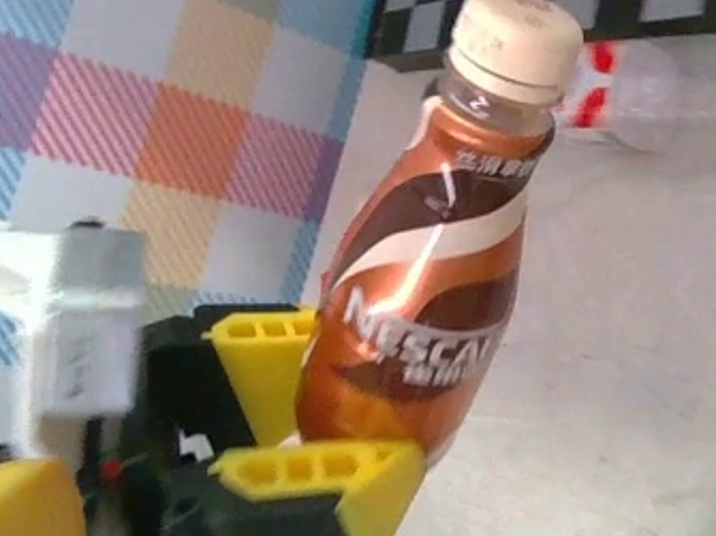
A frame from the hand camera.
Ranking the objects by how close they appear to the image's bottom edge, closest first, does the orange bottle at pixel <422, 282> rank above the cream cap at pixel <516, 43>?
yes
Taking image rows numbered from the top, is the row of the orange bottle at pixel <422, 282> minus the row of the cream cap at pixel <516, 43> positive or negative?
positive
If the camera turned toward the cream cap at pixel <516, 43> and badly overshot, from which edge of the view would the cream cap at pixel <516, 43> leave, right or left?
left
